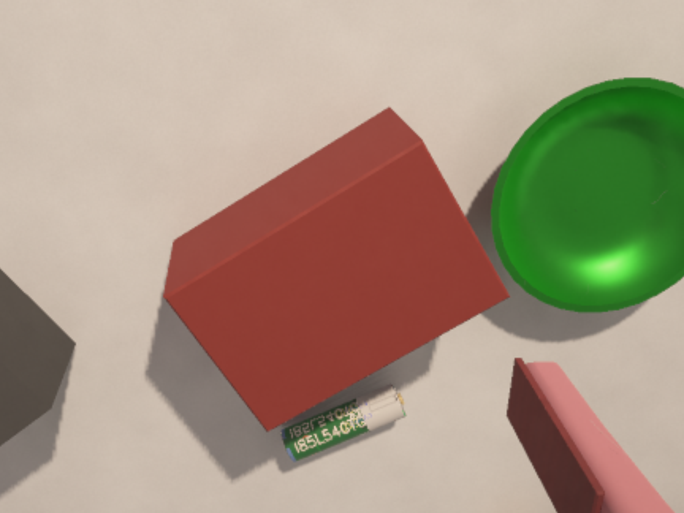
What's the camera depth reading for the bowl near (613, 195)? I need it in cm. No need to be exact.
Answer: 29 cm.
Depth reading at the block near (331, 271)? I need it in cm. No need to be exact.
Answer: Roughly 24 cm.
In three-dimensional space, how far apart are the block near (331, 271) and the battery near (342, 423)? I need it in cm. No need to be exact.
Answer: Approximately 9 cm.
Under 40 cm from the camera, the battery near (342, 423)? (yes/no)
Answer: Yes
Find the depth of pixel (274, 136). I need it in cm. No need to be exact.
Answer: Its depth is about 27 cm.
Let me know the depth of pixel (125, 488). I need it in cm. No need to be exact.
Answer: 32 cm from the camera.
